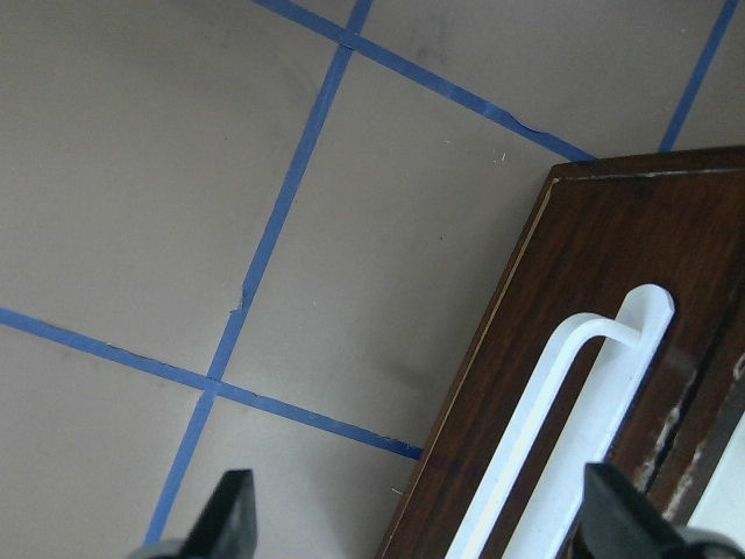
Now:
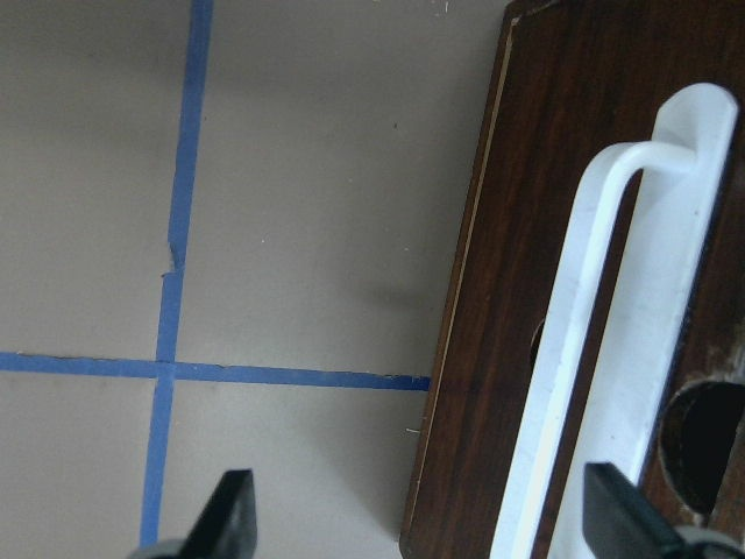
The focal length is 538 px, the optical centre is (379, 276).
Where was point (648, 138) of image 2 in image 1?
[616, 312]
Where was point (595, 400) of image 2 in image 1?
[535, 498]
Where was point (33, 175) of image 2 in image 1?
[160, 215]
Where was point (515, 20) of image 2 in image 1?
[556, 179]
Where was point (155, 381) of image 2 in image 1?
[201, 393]
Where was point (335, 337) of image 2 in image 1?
[352, 394]
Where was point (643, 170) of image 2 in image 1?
[603, 336]
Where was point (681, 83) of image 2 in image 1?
[646, 279]
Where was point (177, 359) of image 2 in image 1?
[223, 379]
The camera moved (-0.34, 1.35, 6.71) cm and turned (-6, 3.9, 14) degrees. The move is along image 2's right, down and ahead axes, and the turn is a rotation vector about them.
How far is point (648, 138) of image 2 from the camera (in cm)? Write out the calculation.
Same point in image 1: (616, 312)
Lens distortion: small
Without the rotation = (616, 312) rotated by (6, -3.9, -14) degrees = (569, 203)
Parallax in x = 569 - 648 = -79 px
Pixels from centre = 569 - 379 = 190 px
Depth = (focal length * move right - pixels from centre * move ahead) / parallax = (538 * (-0.34) - 190 * 6.71) / (-79) = (-182.92 - 1274.9) / (-79) = -1457.82 / (-79) = 18.5 cm
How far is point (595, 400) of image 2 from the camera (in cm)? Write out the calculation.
Same point in image 1: (535, 498)
Lens distortion: small
Without the rotation = (535, 498) rotated by (6, -3.9, -14) degrees = (532, 394)
Parallax in x = 532 - 595 = -63 px
Pixels from centre = 532 - 379 = 153 px
Depth = (focal length * move right - pixels from centre * move ahead) / parallax = (538 * (-0.34) - 153 * 6.71) / (-63) = (-182.92 - 1026.63) / (-63) = -1209.55 / (-63) = 19.2 cm
